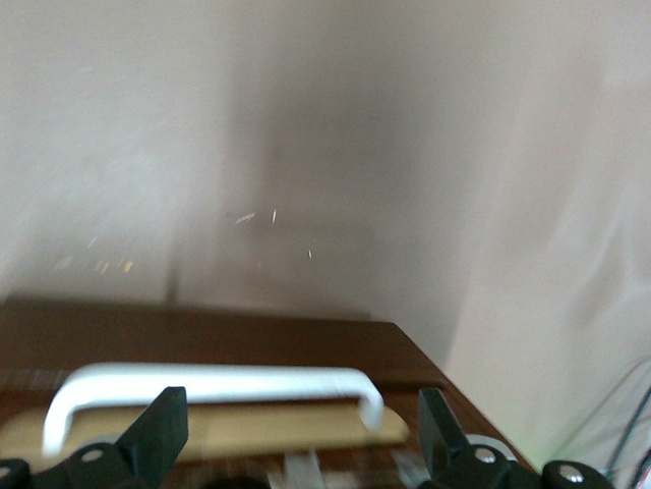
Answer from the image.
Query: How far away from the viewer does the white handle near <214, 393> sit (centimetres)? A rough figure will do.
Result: 21 cm, roughly.
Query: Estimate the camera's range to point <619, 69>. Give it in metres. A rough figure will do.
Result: 0.40 m, roughly.
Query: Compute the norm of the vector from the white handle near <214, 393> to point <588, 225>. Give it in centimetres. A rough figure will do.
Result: Just about 44 cm.
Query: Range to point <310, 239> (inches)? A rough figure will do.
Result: Its depth is about 14 in.
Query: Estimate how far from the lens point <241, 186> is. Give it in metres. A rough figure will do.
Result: 0.33 m, roughly.
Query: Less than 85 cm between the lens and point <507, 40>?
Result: yep
